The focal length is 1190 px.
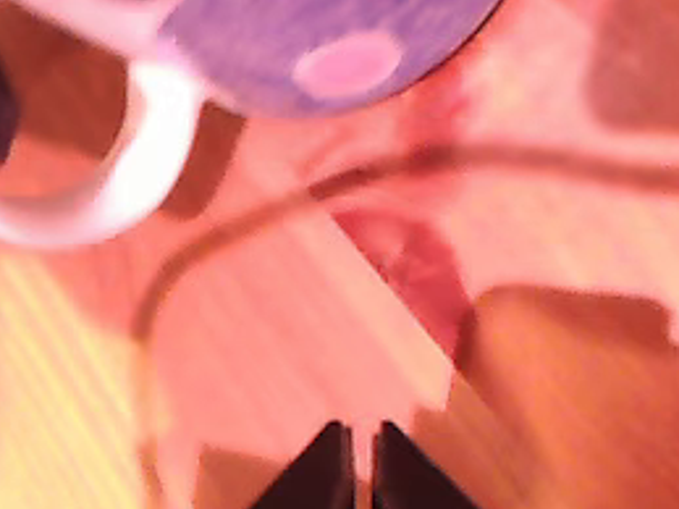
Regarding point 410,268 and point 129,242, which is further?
point 129,242

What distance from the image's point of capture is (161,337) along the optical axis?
200mm

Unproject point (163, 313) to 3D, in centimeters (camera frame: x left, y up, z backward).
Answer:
(2.9, -1.0, -20.1)

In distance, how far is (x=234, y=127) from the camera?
0.197 metres

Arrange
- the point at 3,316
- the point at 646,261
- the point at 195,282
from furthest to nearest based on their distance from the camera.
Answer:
the point at 3,316
the point at 195,282
the point at 646,261

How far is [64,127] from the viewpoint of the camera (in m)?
0.220

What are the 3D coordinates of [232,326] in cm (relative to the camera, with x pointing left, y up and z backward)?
(1.7, -1.2, -19.2)

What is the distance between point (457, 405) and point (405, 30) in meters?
0.053

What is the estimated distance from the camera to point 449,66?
17.4cm

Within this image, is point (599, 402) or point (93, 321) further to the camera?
point (93, 321)

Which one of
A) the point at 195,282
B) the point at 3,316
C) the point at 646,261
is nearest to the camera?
the point at 646,261

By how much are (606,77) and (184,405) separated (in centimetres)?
8.6

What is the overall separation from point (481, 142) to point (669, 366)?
0.041 metres

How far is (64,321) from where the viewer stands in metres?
0.213

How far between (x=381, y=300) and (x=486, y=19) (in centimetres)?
4.4

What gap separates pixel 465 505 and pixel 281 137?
0.309 feet

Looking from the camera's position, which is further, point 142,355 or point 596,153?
point 142,355

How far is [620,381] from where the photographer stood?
0.155 metres

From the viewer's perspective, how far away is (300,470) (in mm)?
117

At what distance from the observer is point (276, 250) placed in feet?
0.620

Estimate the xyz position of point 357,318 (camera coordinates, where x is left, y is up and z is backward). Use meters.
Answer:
(-0.003, -0.010, -0.179)

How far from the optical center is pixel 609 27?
16.1cm
